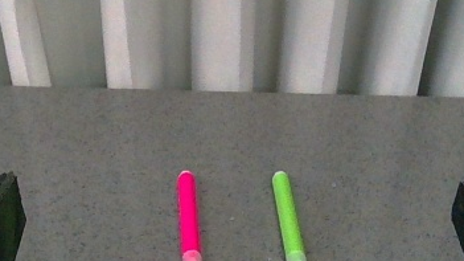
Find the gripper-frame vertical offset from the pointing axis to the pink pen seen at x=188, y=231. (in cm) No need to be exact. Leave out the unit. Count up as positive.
-26
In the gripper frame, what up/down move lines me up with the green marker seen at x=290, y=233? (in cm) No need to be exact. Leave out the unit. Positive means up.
-26
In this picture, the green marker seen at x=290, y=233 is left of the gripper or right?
right
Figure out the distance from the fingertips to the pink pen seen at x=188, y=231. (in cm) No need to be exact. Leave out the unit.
35
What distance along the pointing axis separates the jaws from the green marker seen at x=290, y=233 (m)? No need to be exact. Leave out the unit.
0.23
